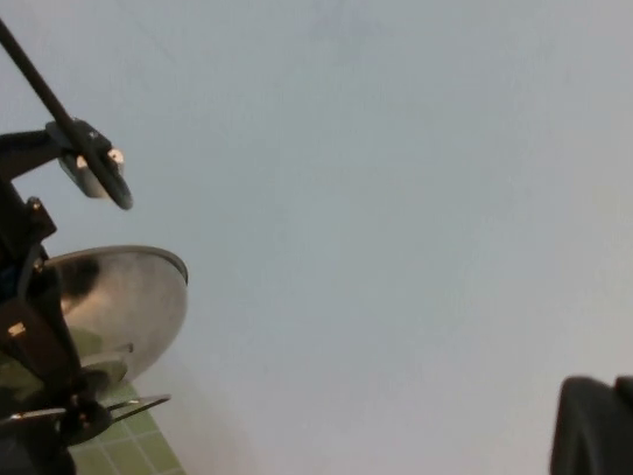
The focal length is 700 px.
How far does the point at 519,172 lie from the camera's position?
1.830 ft

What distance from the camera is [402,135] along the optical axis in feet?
2.01

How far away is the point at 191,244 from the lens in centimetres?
74.0

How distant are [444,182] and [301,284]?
6.71 inches

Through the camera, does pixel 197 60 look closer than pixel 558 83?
No

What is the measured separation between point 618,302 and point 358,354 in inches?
8.91

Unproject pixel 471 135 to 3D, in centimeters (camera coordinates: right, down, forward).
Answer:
(12.7, -8.3, 57.9)

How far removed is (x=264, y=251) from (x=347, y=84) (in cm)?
17.9

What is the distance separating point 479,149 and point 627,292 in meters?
0.16

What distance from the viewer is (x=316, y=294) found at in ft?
2.17

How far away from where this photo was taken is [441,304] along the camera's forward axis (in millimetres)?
595

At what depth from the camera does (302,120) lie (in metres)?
0.67

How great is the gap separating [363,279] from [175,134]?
268 mm

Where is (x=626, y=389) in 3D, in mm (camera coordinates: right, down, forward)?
(48, 23, 109)

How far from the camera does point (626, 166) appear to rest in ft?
1.69

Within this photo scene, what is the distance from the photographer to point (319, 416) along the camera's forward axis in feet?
2.16

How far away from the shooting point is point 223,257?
2.357ft

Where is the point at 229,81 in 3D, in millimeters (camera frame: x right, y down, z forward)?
(-88, -158, 716)

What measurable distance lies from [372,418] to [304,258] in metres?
0.16

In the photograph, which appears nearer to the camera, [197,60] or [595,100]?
[595,100]

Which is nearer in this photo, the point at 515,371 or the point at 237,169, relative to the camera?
the point at 515,371
